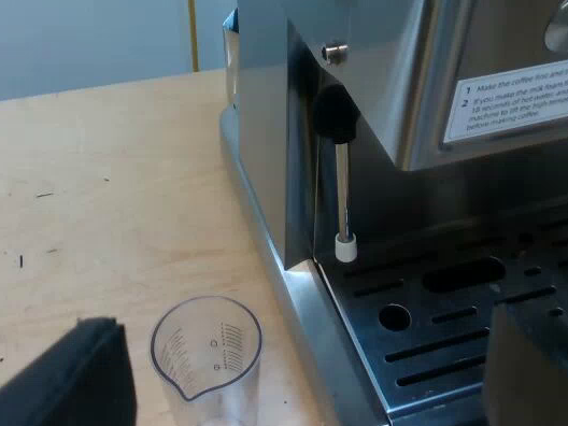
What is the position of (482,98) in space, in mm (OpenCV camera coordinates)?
(62, -36, 205)

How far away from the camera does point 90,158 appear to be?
0.559 meters

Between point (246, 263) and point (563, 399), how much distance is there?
39.6 centimetres

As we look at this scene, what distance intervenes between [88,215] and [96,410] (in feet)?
1.416

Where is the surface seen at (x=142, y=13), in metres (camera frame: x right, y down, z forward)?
(-0.217, -0.306, 1.009)

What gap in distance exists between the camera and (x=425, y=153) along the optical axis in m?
0.217

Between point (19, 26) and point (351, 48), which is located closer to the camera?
point (351, 48)

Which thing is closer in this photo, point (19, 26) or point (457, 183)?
point (457, 183)

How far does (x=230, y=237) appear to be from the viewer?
1.637 ft

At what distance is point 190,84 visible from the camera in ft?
2.089

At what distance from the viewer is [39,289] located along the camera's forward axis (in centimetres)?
46.2

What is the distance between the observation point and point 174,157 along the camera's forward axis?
562 millimetres

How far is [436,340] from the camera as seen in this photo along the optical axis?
0.371 m

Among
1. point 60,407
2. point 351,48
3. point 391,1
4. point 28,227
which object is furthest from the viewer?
point 28,227

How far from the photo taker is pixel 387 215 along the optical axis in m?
0.407

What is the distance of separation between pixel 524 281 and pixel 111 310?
27.2 cm

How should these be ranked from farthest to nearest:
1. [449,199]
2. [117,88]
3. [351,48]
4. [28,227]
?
1. [117,88]
2. [28,227]
3. [449,199]
4. [351,48]

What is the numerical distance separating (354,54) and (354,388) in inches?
7.47

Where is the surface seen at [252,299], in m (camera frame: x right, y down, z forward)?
(-0.022, 0.061, 0.458)

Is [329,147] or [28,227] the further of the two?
[28,227]

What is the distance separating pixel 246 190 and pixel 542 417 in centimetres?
38.0

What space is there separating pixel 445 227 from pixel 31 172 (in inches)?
13.33

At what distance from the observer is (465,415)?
0.343 metres
